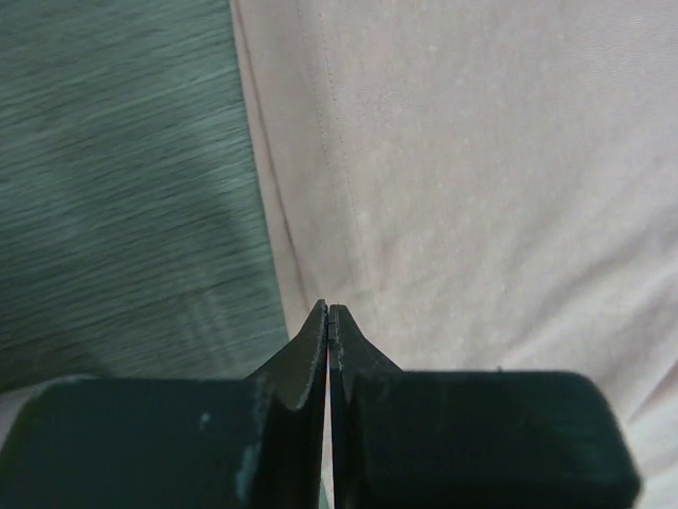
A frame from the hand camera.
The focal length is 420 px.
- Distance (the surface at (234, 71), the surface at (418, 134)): 0.069 meters
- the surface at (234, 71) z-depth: 0.144 meters
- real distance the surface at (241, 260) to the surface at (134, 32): 0.087 meters
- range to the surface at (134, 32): 0.139 meters
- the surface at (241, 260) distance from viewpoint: 0.164 meters
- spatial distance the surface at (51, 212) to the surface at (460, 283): 0.161 meters
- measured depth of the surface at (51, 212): 0.155 meters
